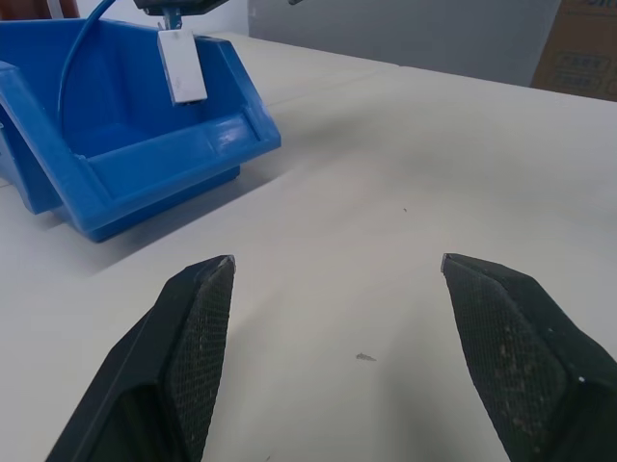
pixel (287, 360) distance from pixel (193, 54) (centimeters) = 18
pixel (158, 152) distance from pixel (67, 150) (centimeters) = 4
farther target (pixel (67, 150), pixel (158, 152)) = pixel (158, 152)
pixel (193, 54) observed depth (centimeters) = 22
pixel (287, 360) depth from viewpoint (centimeters) = 14
depth to pixel (207, 80) (centimeters) = 24
